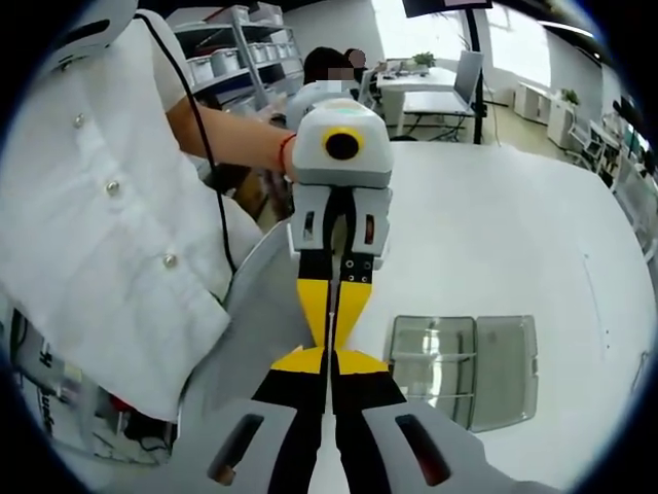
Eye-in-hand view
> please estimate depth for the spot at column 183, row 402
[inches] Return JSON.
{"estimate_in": 6.0}
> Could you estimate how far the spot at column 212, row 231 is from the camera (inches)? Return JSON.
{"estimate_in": 7.9}
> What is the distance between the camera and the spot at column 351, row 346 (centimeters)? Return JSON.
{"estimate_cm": 30.3}
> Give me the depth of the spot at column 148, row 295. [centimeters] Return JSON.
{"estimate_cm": 13.1}
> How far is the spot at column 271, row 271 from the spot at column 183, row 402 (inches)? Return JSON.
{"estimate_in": 8.1}
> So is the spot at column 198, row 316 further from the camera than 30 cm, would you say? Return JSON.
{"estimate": false}
